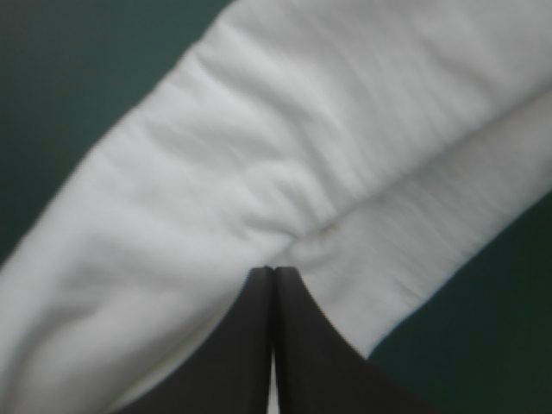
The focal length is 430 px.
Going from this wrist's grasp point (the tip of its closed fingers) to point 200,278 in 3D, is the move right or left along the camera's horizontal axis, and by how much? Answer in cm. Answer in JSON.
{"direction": "left", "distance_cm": 3.1}

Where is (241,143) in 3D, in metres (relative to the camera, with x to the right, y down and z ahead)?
(-0.013, -0.018, 0.182)

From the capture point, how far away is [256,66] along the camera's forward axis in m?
0.182

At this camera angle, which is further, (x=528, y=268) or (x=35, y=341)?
(x=528, y=268)

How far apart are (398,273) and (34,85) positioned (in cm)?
17.1

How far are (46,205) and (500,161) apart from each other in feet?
0.664

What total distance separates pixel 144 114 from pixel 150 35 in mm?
32

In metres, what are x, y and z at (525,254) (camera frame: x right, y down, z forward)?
(0.123, 0.034, 0.210)

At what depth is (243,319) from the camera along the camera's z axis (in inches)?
3.44

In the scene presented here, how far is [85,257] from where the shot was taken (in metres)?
0.168

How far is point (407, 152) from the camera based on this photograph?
193 millimetres

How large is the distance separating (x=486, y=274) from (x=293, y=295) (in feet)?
0.478

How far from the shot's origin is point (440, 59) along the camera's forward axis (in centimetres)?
19.9

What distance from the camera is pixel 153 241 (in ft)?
0.569

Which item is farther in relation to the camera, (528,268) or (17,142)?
(528,268)

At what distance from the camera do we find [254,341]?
0.080 meters

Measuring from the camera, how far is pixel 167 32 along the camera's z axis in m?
0.176

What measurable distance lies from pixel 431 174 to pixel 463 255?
0.135 ft

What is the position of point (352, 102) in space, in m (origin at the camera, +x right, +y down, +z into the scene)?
(0.036, -0.037, 0.191)

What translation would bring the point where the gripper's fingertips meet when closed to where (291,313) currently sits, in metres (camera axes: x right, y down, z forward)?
(0.002, -0.005, -0.030)

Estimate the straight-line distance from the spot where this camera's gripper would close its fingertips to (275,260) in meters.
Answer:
0.064

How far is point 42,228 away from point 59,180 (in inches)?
0.76

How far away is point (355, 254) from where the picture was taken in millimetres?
192

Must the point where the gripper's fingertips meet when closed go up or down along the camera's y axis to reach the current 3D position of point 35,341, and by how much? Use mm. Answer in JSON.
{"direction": "down", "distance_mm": 29}
